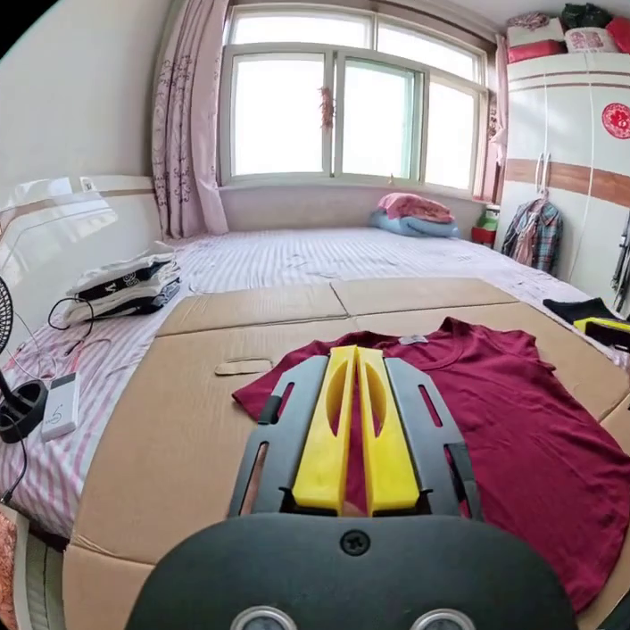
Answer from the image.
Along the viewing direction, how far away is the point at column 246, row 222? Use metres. 2.586 metres
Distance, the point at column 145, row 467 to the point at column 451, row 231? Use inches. 115.7 inches
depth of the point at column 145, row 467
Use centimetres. 32.6 centimetres
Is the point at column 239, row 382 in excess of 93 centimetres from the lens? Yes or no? no
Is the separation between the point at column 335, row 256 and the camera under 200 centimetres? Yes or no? yes
